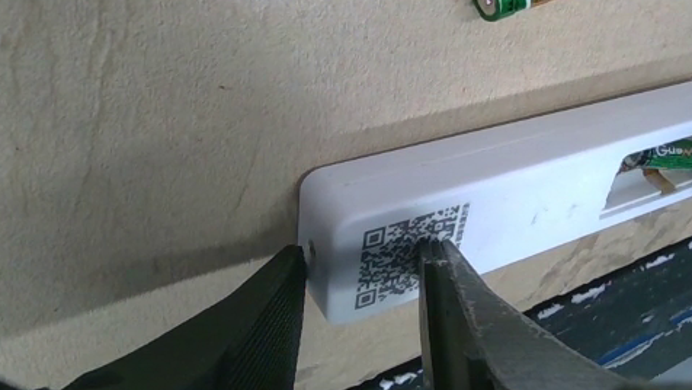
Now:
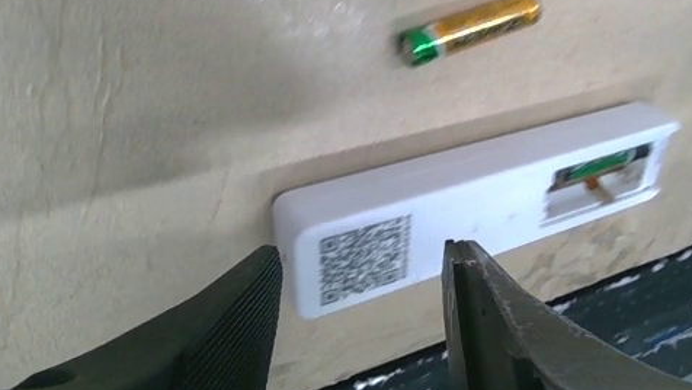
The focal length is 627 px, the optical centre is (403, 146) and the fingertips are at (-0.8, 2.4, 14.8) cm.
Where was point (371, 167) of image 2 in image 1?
[423, 141]
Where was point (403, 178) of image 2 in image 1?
[460, 157]
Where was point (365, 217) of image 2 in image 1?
[416, 206]
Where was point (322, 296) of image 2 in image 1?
[357, 298]
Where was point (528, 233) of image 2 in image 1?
[587, 225]
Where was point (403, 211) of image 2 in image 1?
[459, 199]
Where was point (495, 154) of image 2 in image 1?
[562, 132]
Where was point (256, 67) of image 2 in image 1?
[300, 17]
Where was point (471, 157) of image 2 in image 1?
[537, 134]
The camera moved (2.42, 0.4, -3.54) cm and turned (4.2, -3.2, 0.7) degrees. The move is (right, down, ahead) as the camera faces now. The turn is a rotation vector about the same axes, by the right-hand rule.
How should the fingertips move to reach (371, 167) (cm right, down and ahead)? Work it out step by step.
Match in image 1: (423, 141)
Lens distortion: small
With the camera's turn undone = (423, 141) rotated by (-4.2, 3.2, -0.7) degrees = (458, 187)
Shift in x = 458 - 371 = 87 px
Pixels from centre = 458 - 403 = 55 px
Depth = (focal length × move right - pixels from centre × move ahead) / shift = (627 × 2.42 - 55 × (-3.54)) / 87 = (1517.34 - (-194.7)) / 87 = 1712.04 / 87 = 19.7 cm
Right of the camera = (x - centre x) × depth / focal length = (371 - 403) × 19.7 / 627 = -1.0 cm
Down from the camera = (y - centre y) × depth / focal length = (167 - 146) × 19.7 / 627 = 0.7 cm
Offset = (right, down, depth) - fingertips = (-1.0, 0.7, 19.7) - (-0.8, 2.4, 14.8) = (-0.2, -1.7, 4.9) cm
Would closing now pinch that exact spot? no
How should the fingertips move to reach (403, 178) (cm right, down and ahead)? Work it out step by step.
Match in image 1: (460, 157)
Lens distortion: small
With the camera's turn undone = (460, 157) rotated by (-4.2, 3.2, -0.7) degrees = (496, 202)
Shift in x = 496 - 403 = 93 px
Pixels from centre = 496 - 403 = 93 px
Depth = (focal length × move right - pixels from centre × move ahead) / shift = (627 × 2.42 - 93 × (-3.54)) / 93 = (1517.34 - (-329.22)) / 93 = 1846.56 / 93 = 19.9 cm
Right of the camera = (x - centre x) × depth / focal length = (403 - 403) × 19.9 / 627 = 0.0 cm
Down from the camera = (y - centre y) × depth / focal length = (178 - 146) × 19.9 / 627 = 1.0 cm
Offset = (right, down, depth) - fingertips = (0.0, 1.0, 19.9) - (-0.8, 2.4, 14.8) = (0.8, -1.4, 5.1) cm
Would closing now pinch that exact spot? no
